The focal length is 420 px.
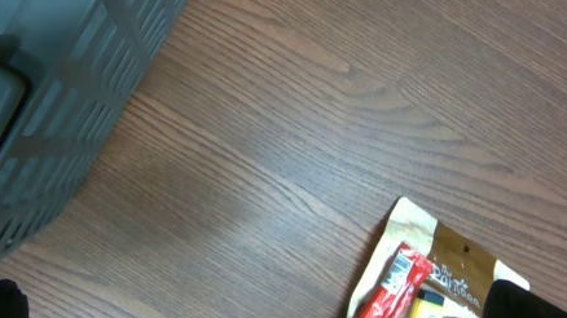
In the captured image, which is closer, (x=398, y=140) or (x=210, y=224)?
(x=210, y=224)

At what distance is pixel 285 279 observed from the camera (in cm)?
38.7

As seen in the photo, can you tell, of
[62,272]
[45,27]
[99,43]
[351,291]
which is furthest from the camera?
[351,291]

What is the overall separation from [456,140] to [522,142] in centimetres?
6.7

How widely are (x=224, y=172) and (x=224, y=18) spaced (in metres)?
0.141

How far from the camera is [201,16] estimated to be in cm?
37.7

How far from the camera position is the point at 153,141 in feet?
1.211

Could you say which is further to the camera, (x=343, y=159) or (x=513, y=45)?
(x=513, y=45)

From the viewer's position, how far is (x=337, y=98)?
1.303ft

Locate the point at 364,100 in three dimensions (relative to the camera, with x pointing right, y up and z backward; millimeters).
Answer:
(74, 55, -401)

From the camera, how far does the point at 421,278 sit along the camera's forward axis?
378mm

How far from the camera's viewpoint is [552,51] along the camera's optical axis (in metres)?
0.432

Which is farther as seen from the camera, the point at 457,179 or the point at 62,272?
the point at 457,179

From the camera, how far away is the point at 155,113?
370mm

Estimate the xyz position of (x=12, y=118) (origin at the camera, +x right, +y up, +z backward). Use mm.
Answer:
(-81, 12, -118)

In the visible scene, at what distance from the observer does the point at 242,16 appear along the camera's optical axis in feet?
1.258

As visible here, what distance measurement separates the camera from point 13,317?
0.277 ft

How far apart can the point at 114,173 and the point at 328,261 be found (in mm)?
210

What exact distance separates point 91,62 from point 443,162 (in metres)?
0.335

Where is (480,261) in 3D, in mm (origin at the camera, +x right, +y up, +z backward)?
(183, -96, -410)

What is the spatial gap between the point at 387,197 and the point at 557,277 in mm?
187

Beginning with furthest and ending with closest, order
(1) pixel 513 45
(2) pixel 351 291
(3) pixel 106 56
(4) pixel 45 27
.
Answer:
(1) pixel 513 45 > (2) pixel 351 291 > (3) pixel 106 56 > (4) pixel 45 27

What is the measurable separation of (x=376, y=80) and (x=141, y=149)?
0.226 meters
